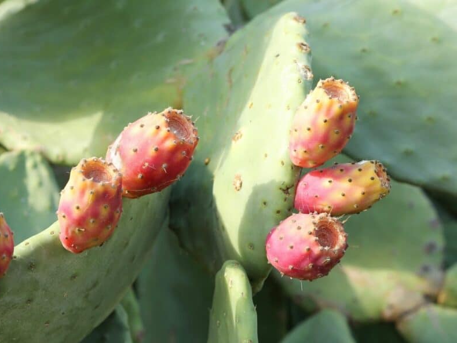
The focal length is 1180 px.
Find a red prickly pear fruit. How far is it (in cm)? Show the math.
Position in the image: (342, 188)
Edges: (294, 199), (388, 178)
Span in the image = √((388 − 294)² + (199 − 178)²) = 96 px
Real span ≈ 7.0 cm
Depth = focal length × real span / span in the image = 1180 × 7.0 / 96 = 86.0 cm
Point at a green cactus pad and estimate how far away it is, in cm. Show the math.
Position in the image: (241, 146)
Edges: (215, 270), (270, 21)
Span in the image = √((270 − 215)² + (270 − 21)²) = 255 px
Real span ≈ 20.8 cm
Depth = focal length × real span / span in the image = 1180 × 20.8 / 255 = 96.3 cm
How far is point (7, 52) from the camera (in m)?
1.264
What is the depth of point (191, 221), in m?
1.052
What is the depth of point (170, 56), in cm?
118.3
